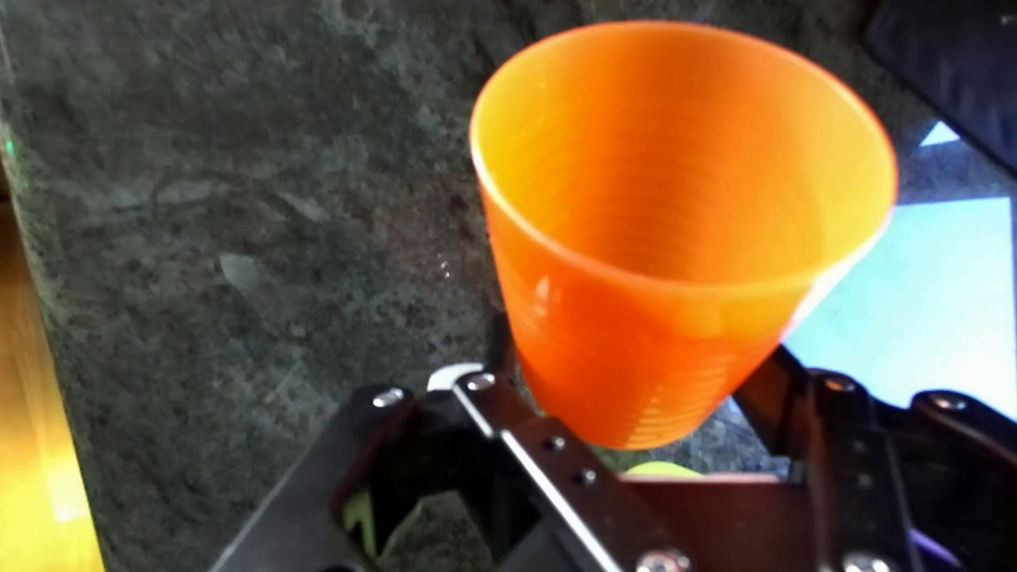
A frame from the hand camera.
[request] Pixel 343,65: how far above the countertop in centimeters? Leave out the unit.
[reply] 0.0
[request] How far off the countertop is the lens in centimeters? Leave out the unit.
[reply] 24.0
